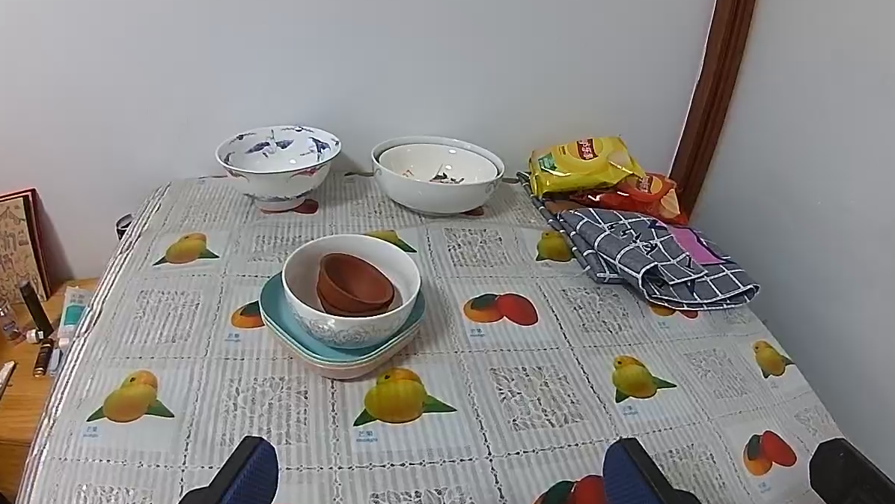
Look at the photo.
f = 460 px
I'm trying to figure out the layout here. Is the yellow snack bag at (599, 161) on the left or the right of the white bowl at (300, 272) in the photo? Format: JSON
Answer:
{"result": "right"}
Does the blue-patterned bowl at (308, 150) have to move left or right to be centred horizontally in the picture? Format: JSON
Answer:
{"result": "right"}
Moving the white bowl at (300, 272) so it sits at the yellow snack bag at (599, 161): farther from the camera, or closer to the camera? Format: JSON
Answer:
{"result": "farther"}
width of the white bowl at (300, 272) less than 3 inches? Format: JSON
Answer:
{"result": false}
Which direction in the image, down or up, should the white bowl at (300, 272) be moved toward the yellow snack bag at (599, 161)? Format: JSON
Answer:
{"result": "up"}
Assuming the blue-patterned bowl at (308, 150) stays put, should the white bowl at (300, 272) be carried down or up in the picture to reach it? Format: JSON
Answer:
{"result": "up"}
